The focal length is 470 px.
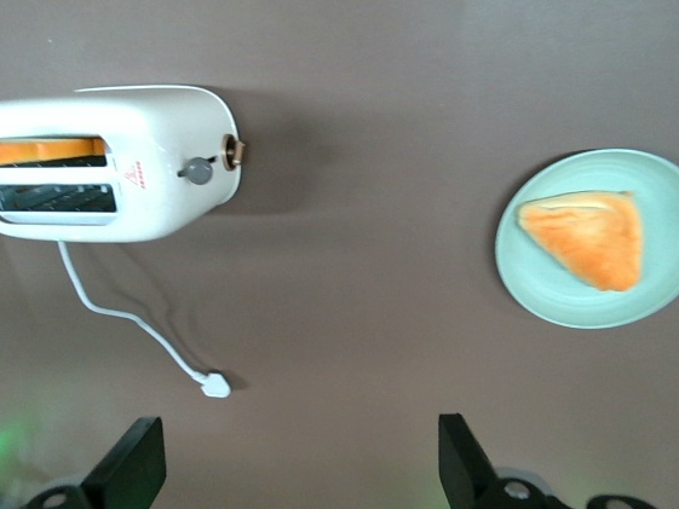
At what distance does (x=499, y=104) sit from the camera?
1.542ft

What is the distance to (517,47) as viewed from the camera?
1.469 ft

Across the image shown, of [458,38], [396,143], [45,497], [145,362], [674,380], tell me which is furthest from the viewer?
[145,362]

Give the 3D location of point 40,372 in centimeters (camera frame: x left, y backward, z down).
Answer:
(47.8, -73.5, 19.0)

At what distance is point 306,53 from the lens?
0.483 meters

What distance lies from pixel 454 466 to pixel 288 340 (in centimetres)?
51.9

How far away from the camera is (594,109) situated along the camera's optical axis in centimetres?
45.7

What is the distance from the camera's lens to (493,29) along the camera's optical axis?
1.462 feet

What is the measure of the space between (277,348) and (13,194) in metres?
0.353

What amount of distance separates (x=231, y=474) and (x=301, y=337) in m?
0.300

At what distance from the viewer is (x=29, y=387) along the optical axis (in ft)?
2.468

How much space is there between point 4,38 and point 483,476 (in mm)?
674

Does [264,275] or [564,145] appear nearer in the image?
[564,145]

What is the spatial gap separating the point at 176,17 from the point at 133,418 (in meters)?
0.591

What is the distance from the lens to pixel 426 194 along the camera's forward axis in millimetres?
518

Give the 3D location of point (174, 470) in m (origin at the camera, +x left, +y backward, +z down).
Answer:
(0.272, -0.766, 0.359)

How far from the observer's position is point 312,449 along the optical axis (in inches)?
27.27

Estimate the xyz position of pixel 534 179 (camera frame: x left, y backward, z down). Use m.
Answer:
(-0.199, -0.476, -0.077)

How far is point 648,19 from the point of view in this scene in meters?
0.422

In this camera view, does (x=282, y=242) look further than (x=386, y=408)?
No

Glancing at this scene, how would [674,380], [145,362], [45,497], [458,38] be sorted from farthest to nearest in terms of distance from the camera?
[145,362], [674,380], [458,38], [45,497]

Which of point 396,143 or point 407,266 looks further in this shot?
point 407,266

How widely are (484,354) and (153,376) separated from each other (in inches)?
18.78
